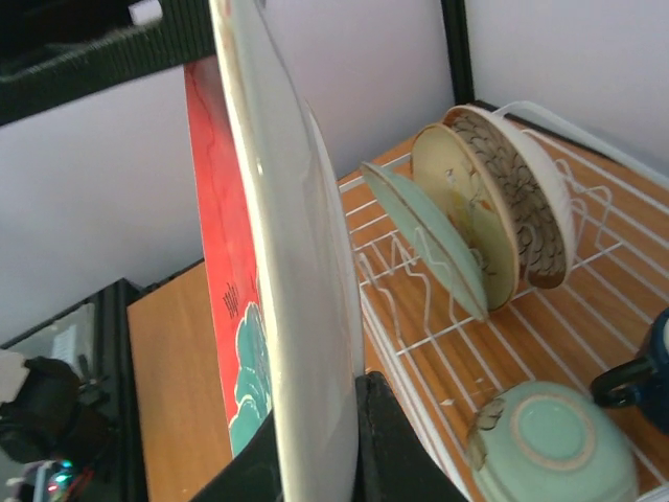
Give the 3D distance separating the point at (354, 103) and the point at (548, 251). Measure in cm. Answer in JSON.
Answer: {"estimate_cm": 48.9}
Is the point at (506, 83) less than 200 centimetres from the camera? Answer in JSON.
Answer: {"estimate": true}
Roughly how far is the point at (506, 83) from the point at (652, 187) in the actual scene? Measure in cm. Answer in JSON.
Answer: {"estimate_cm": 30.9}
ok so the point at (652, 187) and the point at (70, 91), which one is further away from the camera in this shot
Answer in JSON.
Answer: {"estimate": "point at (652, 187)"}
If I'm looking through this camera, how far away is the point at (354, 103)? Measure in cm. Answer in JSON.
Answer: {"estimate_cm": 74.0}
